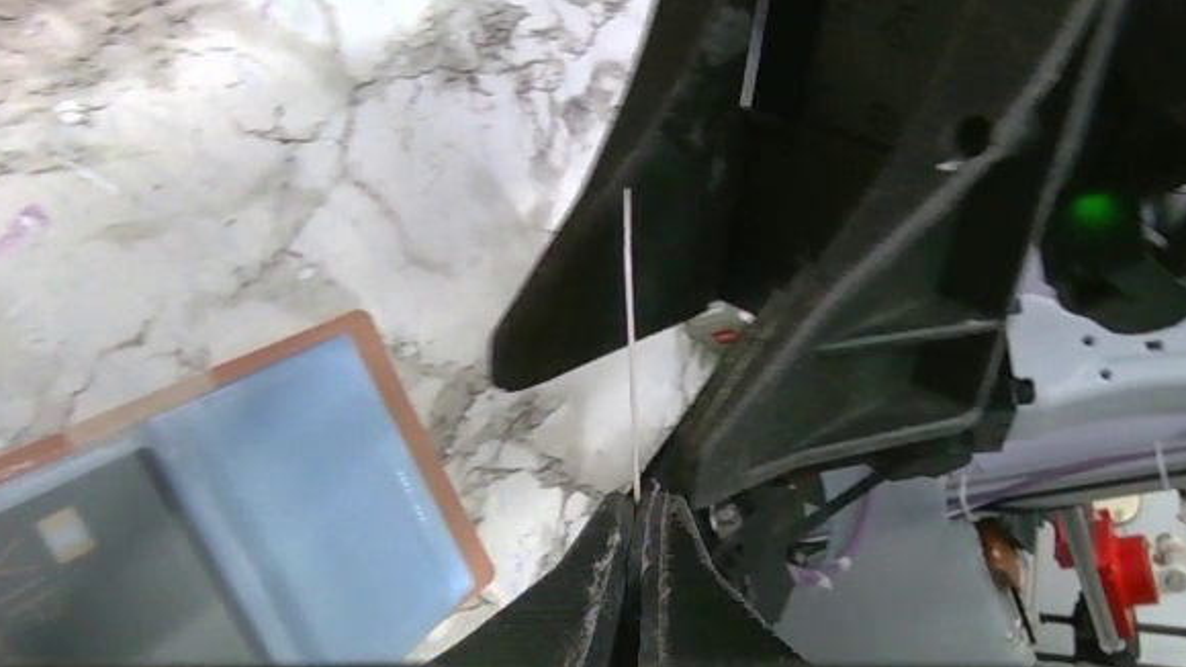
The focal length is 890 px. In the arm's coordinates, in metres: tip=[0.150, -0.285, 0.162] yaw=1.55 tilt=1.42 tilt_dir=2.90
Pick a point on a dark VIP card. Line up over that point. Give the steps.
Dark VIP card: pixel (74, 580)
Going straight down, the gripper lands at: (187, 611)
Error right in the picture ≈ -0.027 m
Error up in the picture ≈ 0.003 m
Picture right, in the arm's axes = (cos(yaw), sin(yaw)) = (cos(1.55), sin(1.55)) = (0.021, 1.000)
Picture up, in the arm's axes = (-sin(yaw), cos(yaw)) = (-1.000, 0.021)
Move = error right × picture right + error up × picture up = -0.027 × (0.021, 1.000) + 0.003 × (-1.000, 0.021) = (-0.004, -0.027) m
New position = tip + move = (0.150, -0.285) + (-0.004, -0.027) = (0.146, -0.312) m
Length of the move = √((-0.004)² + (-0.027)²) = 0.027 m
Already lined up (within 0.02 m)? 0.027 ≥ 0.02, so no
